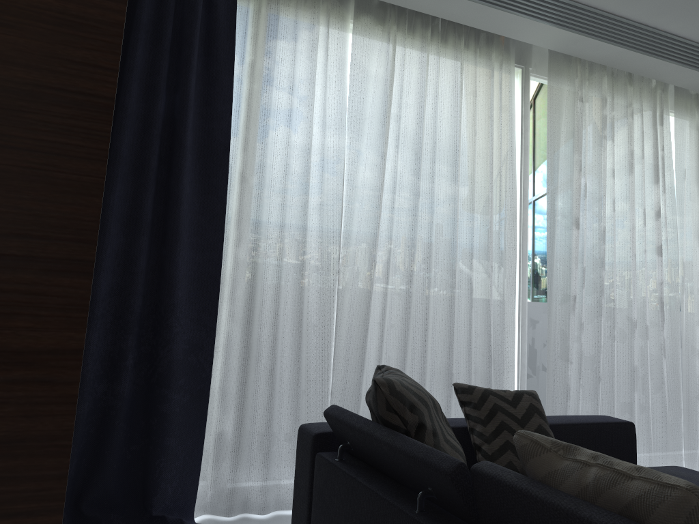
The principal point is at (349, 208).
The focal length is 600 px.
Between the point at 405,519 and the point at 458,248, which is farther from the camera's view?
the point at 458,248

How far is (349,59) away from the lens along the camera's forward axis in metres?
3.30

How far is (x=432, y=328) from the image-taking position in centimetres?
324

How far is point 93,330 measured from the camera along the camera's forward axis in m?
2.41

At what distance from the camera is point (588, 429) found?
272 cm

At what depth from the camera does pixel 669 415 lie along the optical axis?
12.4ft

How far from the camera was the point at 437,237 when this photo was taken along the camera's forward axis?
3320 millimetres

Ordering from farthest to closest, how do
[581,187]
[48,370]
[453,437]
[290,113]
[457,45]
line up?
[581,187], [457,45], [290,113], [453,437], [48,370]

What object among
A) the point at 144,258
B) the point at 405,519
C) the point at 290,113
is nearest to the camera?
the point at 405,519

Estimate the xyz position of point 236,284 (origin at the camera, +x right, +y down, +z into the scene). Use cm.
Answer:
(-53, 36, 282)

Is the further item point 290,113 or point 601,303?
point 601,303

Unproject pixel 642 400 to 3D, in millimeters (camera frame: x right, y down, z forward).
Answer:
(1795, 1178, 3699)

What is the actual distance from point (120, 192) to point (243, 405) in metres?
1.09

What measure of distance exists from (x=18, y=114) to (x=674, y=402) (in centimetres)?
407

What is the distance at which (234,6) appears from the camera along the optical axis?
9.44 ft

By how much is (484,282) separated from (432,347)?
0.47 meters

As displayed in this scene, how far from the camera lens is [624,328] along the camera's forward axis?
12.1ft

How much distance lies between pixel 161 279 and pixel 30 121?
5.67ft

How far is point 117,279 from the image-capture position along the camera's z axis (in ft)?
8.28

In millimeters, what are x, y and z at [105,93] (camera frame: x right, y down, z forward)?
(-414, -195, 1022)

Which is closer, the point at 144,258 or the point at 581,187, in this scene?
the point at 144,258

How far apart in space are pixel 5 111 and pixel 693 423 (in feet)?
14.0

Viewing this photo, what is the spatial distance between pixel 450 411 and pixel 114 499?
64.6 inches
